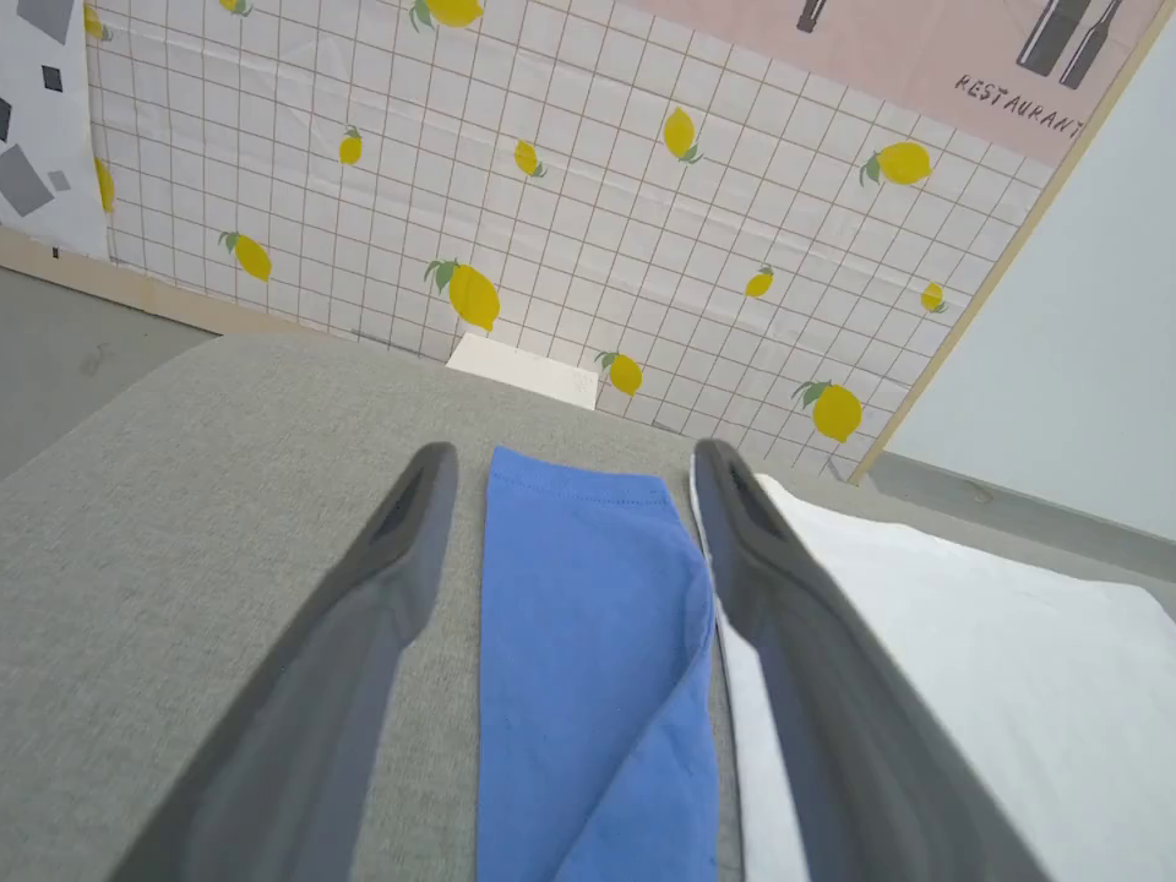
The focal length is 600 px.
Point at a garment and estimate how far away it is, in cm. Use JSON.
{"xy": [598, 614], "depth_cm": 27.2}
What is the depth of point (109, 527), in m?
0.252
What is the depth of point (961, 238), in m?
0.792
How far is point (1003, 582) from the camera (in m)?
0.384
